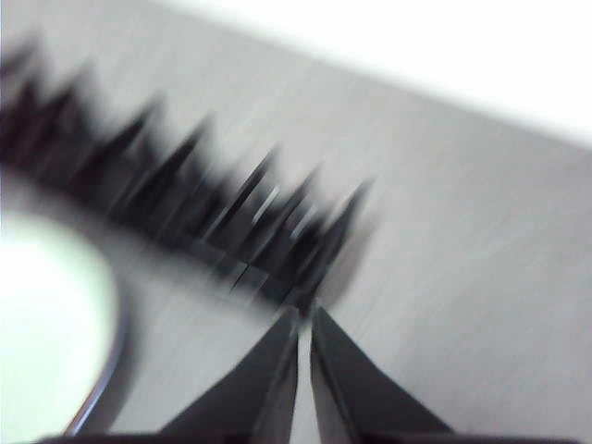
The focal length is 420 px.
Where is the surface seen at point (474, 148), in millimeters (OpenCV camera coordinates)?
(253, -107, 620)

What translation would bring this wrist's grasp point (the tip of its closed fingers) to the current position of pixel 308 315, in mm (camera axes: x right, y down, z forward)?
(4, 57, 255)

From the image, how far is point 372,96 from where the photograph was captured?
0.675m

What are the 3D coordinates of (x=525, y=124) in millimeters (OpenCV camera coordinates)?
(365, -158, 688)

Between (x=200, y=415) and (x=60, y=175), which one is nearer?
(x=200, y=415)

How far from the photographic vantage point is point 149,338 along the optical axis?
0.348 m

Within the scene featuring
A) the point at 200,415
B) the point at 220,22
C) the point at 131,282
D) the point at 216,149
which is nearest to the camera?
the point at 200,415

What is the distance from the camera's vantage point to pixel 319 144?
0.572m

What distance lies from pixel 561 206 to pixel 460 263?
0.674ft

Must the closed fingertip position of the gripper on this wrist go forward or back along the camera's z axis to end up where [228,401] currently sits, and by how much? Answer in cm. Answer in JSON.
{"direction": "back", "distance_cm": 4.9}

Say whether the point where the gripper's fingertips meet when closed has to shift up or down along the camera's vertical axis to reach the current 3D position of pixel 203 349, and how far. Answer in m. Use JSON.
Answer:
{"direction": "down", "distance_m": 0.078}

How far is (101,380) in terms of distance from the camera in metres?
0.304

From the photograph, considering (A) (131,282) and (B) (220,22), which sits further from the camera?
(B) (220,22)

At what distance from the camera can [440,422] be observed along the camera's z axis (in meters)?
0.068

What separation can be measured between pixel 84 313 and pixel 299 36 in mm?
605

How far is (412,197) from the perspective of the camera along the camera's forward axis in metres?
0.524

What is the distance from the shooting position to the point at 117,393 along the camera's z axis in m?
0.315

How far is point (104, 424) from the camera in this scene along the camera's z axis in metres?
0.299

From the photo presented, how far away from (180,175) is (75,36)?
0.394 meters

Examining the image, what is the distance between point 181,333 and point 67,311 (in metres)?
0.093

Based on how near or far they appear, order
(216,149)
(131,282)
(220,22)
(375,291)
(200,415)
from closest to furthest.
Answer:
(200,415) → (131,282) → (375,291) → (216,149) → (220,22)

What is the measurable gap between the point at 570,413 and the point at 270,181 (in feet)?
1.228

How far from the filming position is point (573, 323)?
1.395 feet

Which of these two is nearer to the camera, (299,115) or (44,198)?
(44,198)

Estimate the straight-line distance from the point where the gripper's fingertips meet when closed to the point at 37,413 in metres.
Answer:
0.274

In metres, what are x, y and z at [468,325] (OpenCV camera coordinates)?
(0.160, 0.101, 0.405)

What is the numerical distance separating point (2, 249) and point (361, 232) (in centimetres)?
35.0
